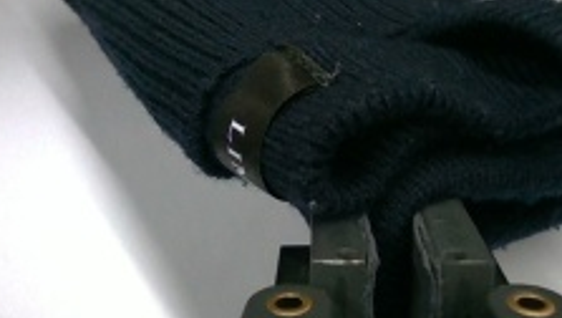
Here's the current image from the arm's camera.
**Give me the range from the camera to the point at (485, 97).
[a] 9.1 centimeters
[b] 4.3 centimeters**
a

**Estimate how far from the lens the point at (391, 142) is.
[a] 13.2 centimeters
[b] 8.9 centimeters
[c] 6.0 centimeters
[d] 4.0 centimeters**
b

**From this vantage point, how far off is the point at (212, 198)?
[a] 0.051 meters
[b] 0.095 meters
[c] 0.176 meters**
c

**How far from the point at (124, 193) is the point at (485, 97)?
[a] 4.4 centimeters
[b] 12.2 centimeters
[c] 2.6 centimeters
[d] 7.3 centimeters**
b

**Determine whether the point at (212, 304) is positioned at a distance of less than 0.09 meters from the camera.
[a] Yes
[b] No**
b

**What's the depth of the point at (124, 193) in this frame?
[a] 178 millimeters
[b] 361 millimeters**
a

